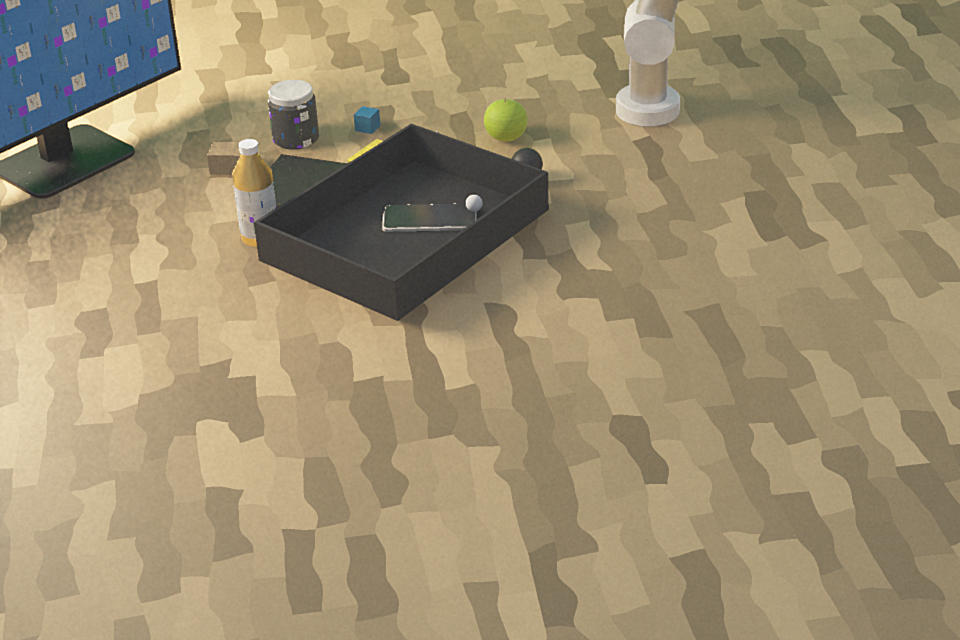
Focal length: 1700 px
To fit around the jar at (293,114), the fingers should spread 0.08 m.
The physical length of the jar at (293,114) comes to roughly 0.13 m.
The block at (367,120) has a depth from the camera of 3.12 m.
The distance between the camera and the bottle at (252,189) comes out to 2.77 m.
